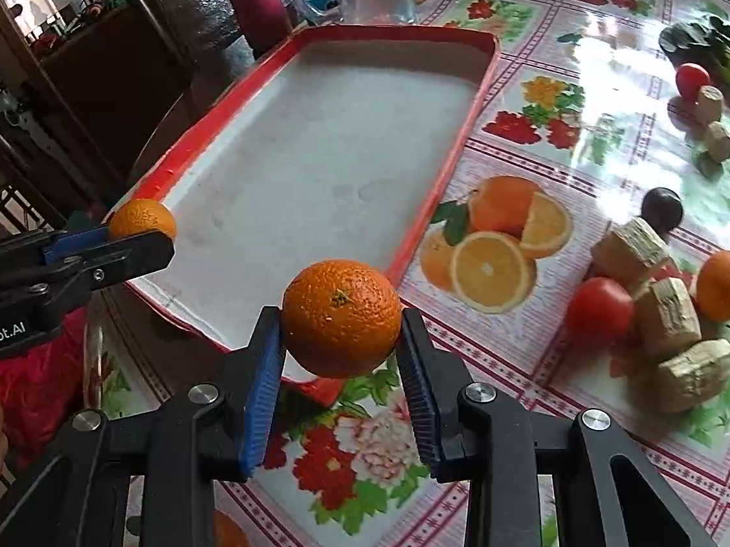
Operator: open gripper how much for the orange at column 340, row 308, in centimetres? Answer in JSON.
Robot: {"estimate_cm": 3.4}
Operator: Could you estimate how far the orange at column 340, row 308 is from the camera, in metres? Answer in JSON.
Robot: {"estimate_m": 0.105}
